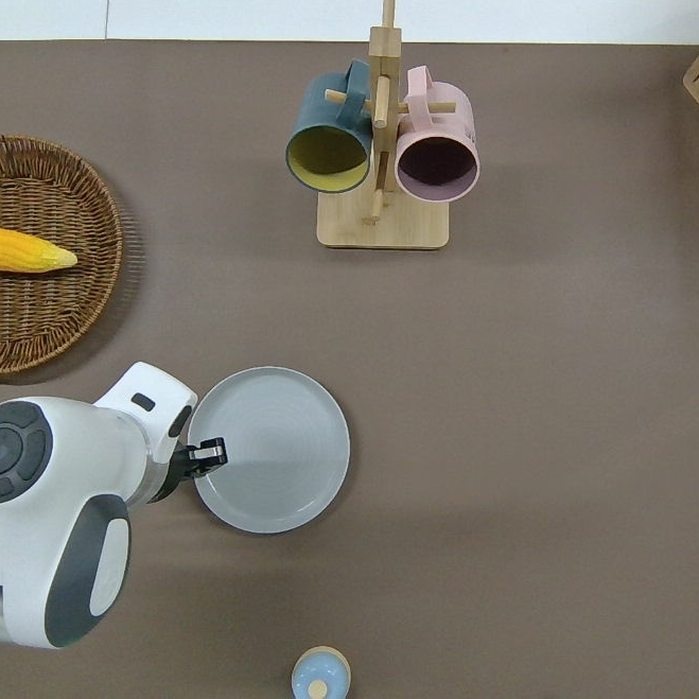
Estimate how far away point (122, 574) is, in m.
0.563
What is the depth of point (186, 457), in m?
0.711
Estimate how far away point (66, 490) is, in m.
0.509
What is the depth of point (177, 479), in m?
0.699
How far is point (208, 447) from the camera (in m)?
0.745
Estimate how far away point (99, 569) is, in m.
0.529
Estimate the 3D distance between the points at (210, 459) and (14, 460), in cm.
27.7
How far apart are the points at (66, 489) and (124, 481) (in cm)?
8.2
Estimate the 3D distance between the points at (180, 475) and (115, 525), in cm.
15.5
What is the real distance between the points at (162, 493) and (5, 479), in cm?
21.7
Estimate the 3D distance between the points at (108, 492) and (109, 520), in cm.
2.8
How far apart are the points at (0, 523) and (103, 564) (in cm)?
8.0
